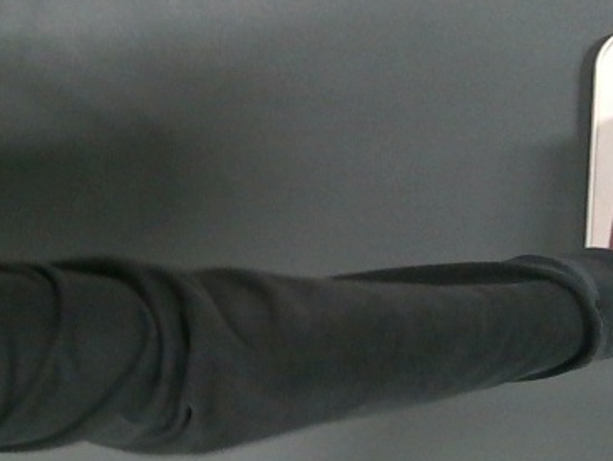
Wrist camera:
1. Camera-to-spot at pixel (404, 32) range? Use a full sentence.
From the viewpoint of this photo, the spot at pixel (404, 32) is 52.0 cm away.
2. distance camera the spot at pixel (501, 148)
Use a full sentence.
Along the camera's viewing axis, the spot at pixel (501, 148) is 52.6 cm out.
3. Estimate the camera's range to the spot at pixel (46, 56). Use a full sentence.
From the look of it, the spot at pixel (46, 56) is 50.5 cm from the camera.
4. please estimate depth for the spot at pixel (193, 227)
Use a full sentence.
Seen from the camera, the spot at pixel (193, 227) lies at a depth of 51.2 cm.
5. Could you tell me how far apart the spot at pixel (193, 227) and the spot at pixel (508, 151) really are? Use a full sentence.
The spot at pixel (508, 151) lies at a distance from the spot at pixel (193, 227) of about 25.6 cm.
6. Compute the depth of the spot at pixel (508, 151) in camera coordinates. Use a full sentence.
The picture puts the spot at pixel (508, 151) at a depth of 52.6 cm.
